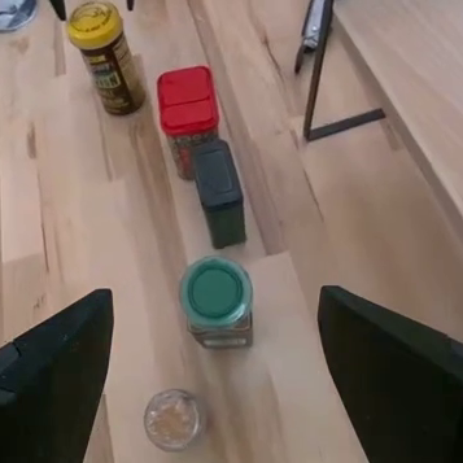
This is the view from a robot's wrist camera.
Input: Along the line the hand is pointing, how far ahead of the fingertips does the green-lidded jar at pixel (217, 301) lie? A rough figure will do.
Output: 0.13 m
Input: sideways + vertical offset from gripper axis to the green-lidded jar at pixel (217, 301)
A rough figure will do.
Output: right by 0.01 m / down by 0.07 m
